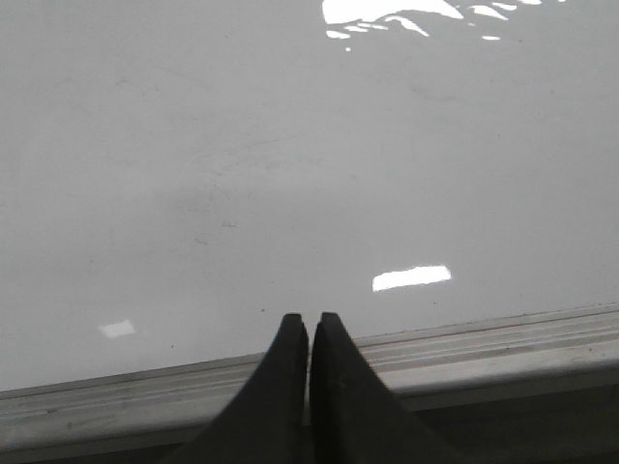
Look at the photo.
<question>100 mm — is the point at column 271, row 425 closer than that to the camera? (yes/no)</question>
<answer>yes</answer>
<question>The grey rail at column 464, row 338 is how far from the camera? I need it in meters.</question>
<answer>Its depth is about 0.171 m.</answer>
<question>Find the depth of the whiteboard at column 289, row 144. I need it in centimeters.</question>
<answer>Somewhere near 18.1 cm.</answer>
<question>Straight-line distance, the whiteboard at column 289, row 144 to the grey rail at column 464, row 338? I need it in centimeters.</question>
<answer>Approximately 9.6 cm.</answer>
